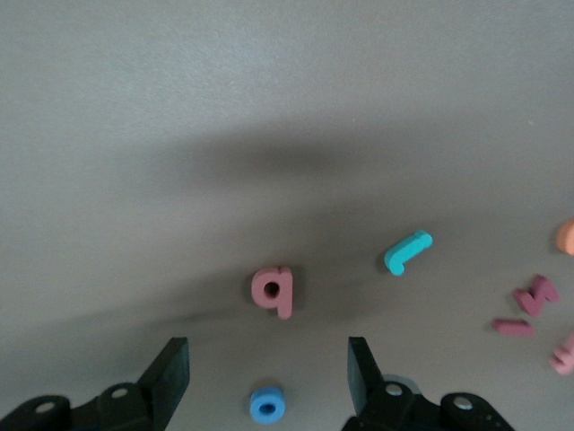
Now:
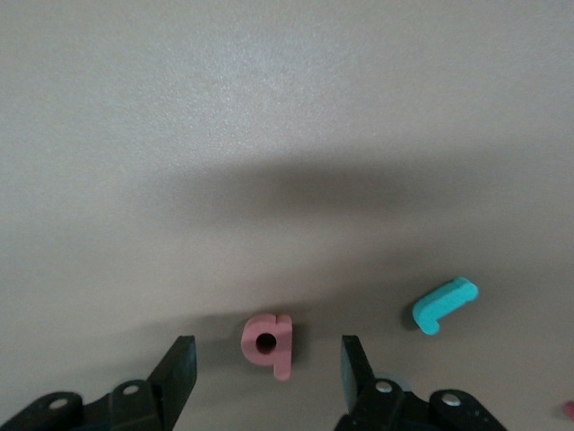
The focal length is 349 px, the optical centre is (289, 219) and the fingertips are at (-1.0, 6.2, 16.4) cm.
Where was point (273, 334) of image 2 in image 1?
[276, 283]
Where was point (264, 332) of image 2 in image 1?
[269, 281]
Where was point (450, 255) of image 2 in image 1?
[411, 212]
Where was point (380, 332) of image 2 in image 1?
[360, 276]
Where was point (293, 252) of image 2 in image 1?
[286, 212]
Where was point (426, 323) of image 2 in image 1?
[394, 267]
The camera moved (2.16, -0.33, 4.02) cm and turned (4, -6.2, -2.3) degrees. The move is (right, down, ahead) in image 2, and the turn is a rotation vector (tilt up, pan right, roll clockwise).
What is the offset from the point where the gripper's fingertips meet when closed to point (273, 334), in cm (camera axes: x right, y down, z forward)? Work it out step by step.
Match in image 1: (276, 283)
Lens distortion: small
Without the rotation = (276, 283) rotated by (-4, 6.2, 2.3) degrees = (311, 309)
Parallax in x = 311 - 273 = 38 px
Pixels from centre = 311 - 289 = 22 px
Depth = (focal length * move right - pixels from centre * move ahead) / parallax = (349 * 2.16 - 22 * 4.02) / 38 = (753.84 - 88.44) / 38 = 665.4 / 38 = 17.5 cm
Right of the camera = (x - centre x) * depth / focal length = (273 - 289) * 17.5 / 349 = -0.8 cm
Down from the camera = (y - centre y) * depth / focal length = (334 - 219) * 17.5 / 349 = 5.8 cm
Offset = (right, down, depth) - fingertips = (-0.8, 5.8, 17.5) - (-1.0, 6.2, 16.4) = (0.2, -0.4, 1.1) cm
Is that point where the fingertips would close? maybe
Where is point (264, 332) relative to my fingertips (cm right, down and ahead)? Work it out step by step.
Match in image 1: (269, 281)
Lens distortion: small
Without the rotation = (269, 281) rotated by (-4, 6.2, 2.3) degrees = (304, 306)
Parallax in x = 304 - 264 = 40 px
Pixels from centre = 304 - 289 = 15 px
Depth = (focal length * move right - pixels from centre * move ahead) / parallax = (349 * 2.16 - 15 * 4.02) / 40 = (753.84 - 60.3) / 40 = 693.54 / 40 = 17.3 cm
Right of the camera = (x - centre x) * depth / focal length = (264 - 289) * 17.3 / 349 = -1.2 cm
Down from the camera = (y - centre y) * depth / focal length = (332 - 219) * 17.3 / 349 = 5.6 cm
Offset = (right, down, depth) - fingertips = (-1.2, 5.6, 17.3) - (-1.0, 6.2, 16.4) = (-0.2, -0.6, 0.9) cm
Is that point where the fingertips would close? maybe
